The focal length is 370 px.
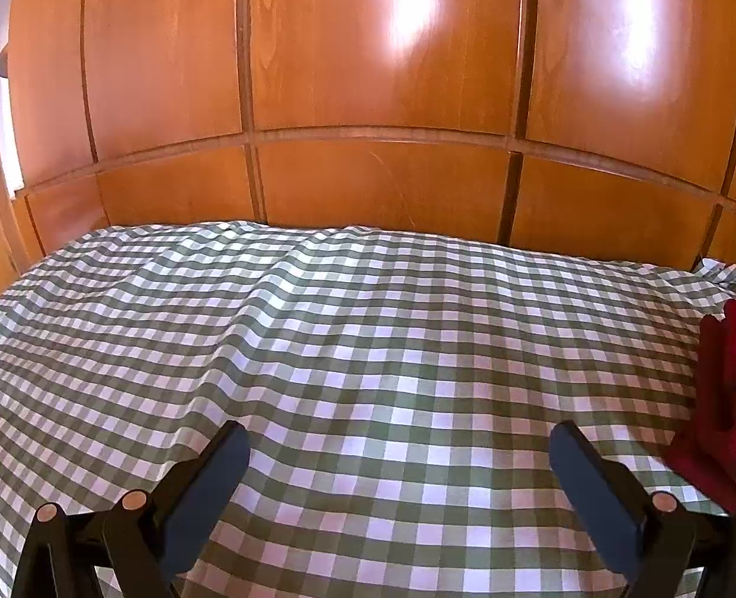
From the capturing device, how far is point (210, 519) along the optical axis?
0.08m

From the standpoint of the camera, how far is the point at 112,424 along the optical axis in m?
0.25

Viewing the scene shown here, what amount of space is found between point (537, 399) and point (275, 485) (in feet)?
0.67

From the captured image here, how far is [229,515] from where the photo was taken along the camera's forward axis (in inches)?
7.38

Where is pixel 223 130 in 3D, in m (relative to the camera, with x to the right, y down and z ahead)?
(-0.231, -0.269, 0.507)

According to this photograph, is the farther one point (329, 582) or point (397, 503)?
point (397, 503)

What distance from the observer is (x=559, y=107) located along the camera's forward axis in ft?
1.32

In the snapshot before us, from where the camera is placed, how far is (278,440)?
24.5 cm

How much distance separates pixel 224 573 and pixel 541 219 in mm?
564

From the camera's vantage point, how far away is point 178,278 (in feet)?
1.43

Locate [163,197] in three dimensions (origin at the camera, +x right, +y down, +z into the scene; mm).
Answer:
(-379, -192, 588)

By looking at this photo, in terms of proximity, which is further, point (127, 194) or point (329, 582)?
point (127, 194)

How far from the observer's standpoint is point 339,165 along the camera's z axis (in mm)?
519

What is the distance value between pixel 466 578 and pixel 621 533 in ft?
0.47

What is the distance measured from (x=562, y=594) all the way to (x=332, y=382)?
8.94 inches

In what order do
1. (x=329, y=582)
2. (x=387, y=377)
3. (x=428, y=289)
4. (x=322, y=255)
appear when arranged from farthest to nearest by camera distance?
(x=322, y=255) > (x=428, y=289) > (x=387, y=377) > (x=329, y=582)

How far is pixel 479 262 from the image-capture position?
42.8cm

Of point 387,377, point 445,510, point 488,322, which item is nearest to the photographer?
point 445,510

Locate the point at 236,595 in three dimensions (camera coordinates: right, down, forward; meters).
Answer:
(-0.078, 0.161, 0.145)

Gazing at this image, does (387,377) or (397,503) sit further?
(387,377)

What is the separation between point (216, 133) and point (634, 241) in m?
0.70

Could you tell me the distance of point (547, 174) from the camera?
462 millimetres

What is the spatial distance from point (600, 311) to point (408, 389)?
247 millimetres
